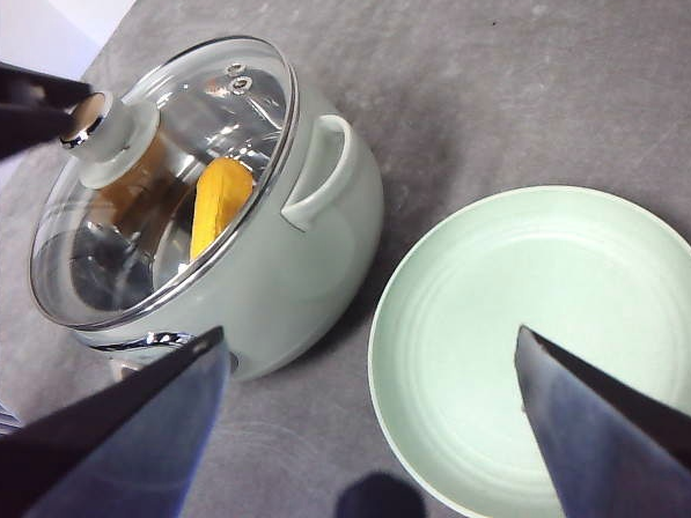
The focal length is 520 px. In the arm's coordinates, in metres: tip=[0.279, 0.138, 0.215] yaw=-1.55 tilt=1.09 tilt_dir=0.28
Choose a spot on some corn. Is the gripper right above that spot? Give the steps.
Corn: pixel (219, 204)
Where the gripper would land: (536, 498)
Gap right in the image ≈ -0.186 m
Gap up in the image ≈ 0.207 m
Image right, in the arm's axes = (cos(yaw), sin(yaw)) = (cos(-1.55), sin(-1.55)) = (0.021, -1.000)
Image up, in the arm's axes = (-sin(yaw), cos(yaw)) = (1.000, 0.021)
Move = gap right × image right + gap up × image up = -0.186 × (0.021, -1.000) + 0.207 × (1.000, 0.021) = (0.203, 0.190) m
Target = tip + move = (0.279, 0.138) + (0.203, 0.190) = (0.482, 0.328) m
Distance to move = √(0.203² + 0.190²) = 0.278 m
Lined up (within 0.02 m)? 0.278 ≥ 0.02, so no
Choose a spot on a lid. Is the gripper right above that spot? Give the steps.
Lid: pixel (168, 170)
Where the gripper would land: (536, 498)
Gap right in the image ≈ -0.242 m
Gap up in the image ≈ 0.258 m
Image right, in the arm's axes = (cos(yaw), sin(yaw)) = (cos(-1.55), sin(-1.55)) = (0.021, -1.000)
Image up, in the arm's axes = (-sin(yaw), cos(yaw)) = (1.000, 0.021)
Move = gap right × image right + gap up × image up = -0.242 × (0.021, -1.000) + 0.258 × (1.000, 0.021) = (0.253, 0.247) m
Target = tip + move = (0.279, 0.138) + (0.253, 0.247) = (0.532, 0.385) m
Distance to move = √(0.253² + 0.247²) = 0.354 m
Lined up (within 0.02 m)? 0.354 ≥ 0.02, so no
